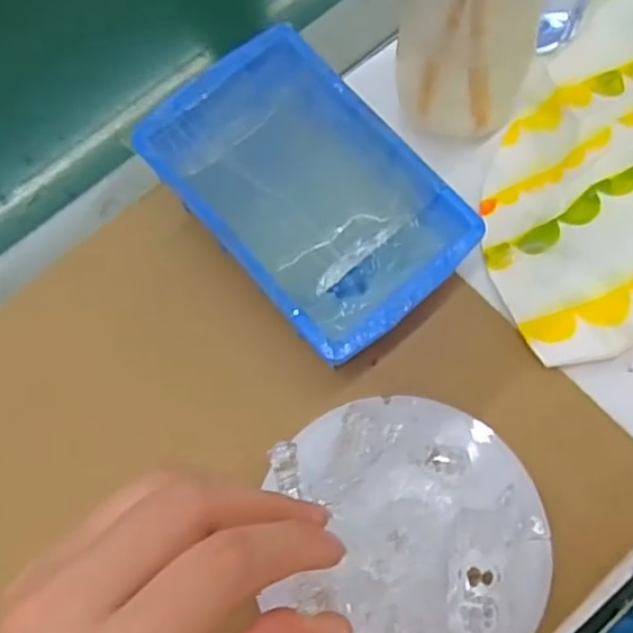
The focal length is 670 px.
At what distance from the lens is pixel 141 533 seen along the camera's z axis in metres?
0.164

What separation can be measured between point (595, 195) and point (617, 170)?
0.019 meters

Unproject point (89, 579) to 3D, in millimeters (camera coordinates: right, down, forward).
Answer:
(-53, 61, 157)

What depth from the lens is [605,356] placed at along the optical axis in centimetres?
32.6

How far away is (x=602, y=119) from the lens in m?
0.352

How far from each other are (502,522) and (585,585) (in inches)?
1.76

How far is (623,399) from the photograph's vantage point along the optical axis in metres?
0.327

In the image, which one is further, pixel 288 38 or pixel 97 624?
pixel 288 38

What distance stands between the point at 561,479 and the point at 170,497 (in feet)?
0.684

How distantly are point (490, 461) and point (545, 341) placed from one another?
0.067 metres

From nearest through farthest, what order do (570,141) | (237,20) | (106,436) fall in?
(570,141) < (106,436) < (237,20)

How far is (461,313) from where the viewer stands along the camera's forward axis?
0.340m

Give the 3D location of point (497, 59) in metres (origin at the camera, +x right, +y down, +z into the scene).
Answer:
(0.090, -0.128, 0.334)

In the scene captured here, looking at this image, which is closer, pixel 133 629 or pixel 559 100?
pixel 133 629

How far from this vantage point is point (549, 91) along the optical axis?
366mm

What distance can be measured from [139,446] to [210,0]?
995mm

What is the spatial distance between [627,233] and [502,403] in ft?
0.359

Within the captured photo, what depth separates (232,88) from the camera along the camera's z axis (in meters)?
0.321

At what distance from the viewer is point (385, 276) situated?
343 millimetres

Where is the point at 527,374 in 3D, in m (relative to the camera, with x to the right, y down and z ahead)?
(0.103, 0.029, 0.328)

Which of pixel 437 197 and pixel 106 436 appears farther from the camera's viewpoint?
pixel 106 436

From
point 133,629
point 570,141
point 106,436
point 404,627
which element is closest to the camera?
point 133,629

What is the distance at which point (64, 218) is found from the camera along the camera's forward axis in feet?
1.239
